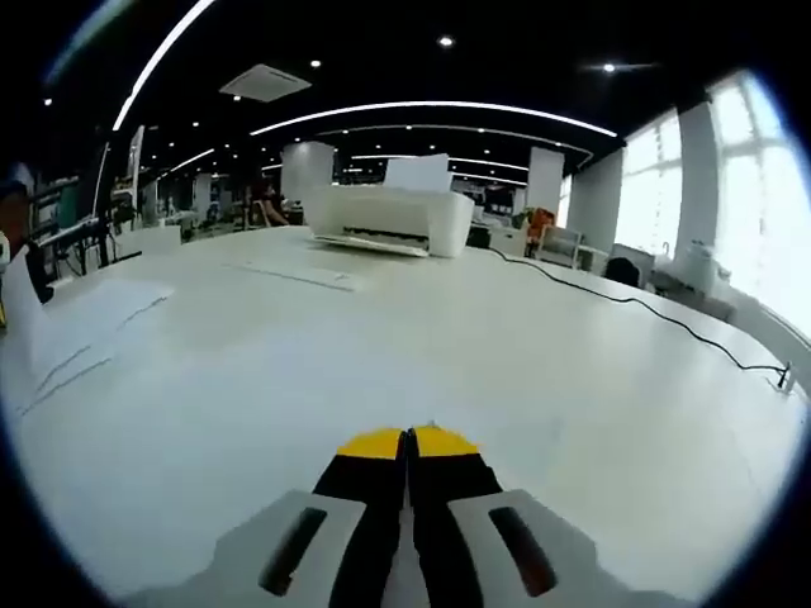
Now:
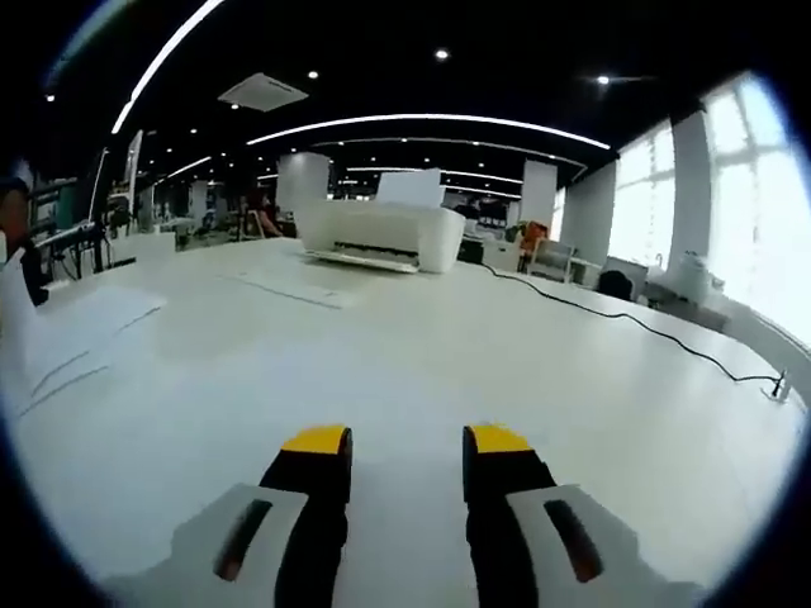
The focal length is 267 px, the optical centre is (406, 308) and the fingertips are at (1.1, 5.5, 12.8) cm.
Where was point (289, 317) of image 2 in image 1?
[297, 301]
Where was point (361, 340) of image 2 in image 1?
[372, 322]
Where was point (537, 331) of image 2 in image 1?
[548, 314]
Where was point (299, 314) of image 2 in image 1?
[308, 298]
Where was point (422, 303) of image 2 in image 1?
[432, 288]
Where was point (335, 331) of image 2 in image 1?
[345, 313]
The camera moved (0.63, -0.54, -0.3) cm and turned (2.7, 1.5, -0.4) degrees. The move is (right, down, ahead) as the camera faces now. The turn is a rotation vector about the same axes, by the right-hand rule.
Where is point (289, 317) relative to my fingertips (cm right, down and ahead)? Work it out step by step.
In image 1: (297, 301)
Lens distortion: small
Corrected for the turn = (297, 301) rotated by (-2.7, -1.5, 0.4) degrees = (289, 313)
Disparity in y = 313 − 317 = -4 px, too small to triangulate
Depth ≈ 27.8 cm
Right of the camera ≈ -13.0 cm
Down from the camera ≈ 1.0 cm
From the fingertips = (right, down, depth) − fingertips = (-13.0, 1.0, 27.8) − (1.1, 5.5, 12.8) = (-14.1, -4.5, 15.0) cm
Is that point where the fingertips would close? no
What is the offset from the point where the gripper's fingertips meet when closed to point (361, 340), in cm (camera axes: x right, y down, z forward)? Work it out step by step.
In image 1: (372, 322)
Lens distortion: small
Corrected for the turn = (372, 322) rotated by (-2.7, -1.5, 0.4) degrees = (365, 334)
Disparity in y = 334 − 340 = -6 px, too small to triangulate
Depth ≈ 24.9 cm
Right of the camera = (x − centre x) × depth ÷ focal length = (361 − 406) × 24.9 ÷ 267 = -4.2 cm
Down from the camera = (y − centre y) × depth ÷ focal length = (340 − 308) × 24.9 ÷ 267 = 3.0 cm
From the fingertips = (right, down, depth) − fingertips = (-4.2, 3.0, 24.9) − (1.1, 5.5, 12.8) = (-5.3, -2.5, 12.1) cm
Is that point where the fingertips would close? no
